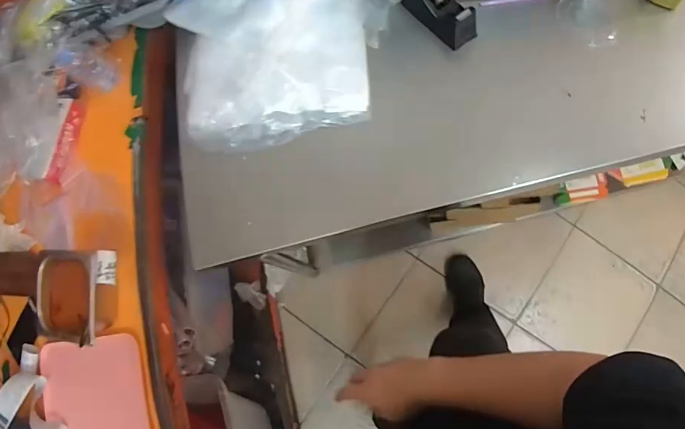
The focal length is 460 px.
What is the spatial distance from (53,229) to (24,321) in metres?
0.254

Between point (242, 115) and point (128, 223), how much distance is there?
30.5cm

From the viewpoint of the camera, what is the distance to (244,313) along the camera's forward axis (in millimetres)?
1527

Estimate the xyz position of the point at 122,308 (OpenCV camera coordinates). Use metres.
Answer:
(-0.419, 0.170, 0.785)

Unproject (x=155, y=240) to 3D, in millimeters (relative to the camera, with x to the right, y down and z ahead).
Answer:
(-362, 47, 834)

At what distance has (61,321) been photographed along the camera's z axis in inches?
29.72

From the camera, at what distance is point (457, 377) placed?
48.1cm

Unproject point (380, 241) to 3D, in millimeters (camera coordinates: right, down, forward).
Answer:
(120, 85, 1472)

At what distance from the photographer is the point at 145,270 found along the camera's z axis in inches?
31.53

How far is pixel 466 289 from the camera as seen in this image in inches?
53.61

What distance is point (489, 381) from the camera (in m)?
0.453

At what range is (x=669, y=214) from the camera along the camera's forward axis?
52.76 inches

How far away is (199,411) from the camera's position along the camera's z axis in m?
1.290

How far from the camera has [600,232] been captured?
1.411 metres
